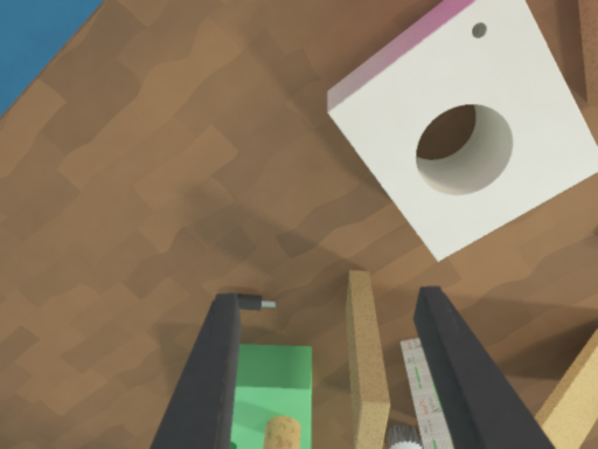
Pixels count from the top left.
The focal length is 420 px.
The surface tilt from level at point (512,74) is 0°.
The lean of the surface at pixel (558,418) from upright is 48°.
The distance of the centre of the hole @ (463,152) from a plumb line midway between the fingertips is 6.6 cm.
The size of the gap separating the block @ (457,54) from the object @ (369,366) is 5.2 cm.
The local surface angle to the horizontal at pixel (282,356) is 90°.
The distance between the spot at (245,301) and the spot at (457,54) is 20.6 cm.
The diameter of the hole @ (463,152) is 4.5 cm.
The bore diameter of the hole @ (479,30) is 0.6 cm.
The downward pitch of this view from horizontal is 63°.
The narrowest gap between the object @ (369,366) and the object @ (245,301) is 5.1 cm.
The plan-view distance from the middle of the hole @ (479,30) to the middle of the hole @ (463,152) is 5.2 cm.
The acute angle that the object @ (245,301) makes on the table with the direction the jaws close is 4°.
